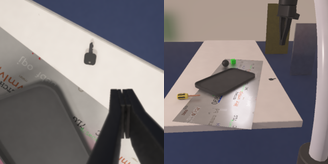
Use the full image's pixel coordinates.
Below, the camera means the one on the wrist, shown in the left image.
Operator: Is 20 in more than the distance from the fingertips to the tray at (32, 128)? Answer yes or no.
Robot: Yes.
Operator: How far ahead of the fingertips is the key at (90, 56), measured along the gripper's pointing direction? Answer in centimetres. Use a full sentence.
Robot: Depth-wise, along the approach, the key at (90, 56) lies in front of the fingers by 18.3 cm.
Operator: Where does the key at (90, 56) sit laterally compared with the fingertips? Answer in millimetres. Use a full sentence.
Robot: The horizontal offset in the image from the tool tip to the key at (90, 56) is 35 mm left.
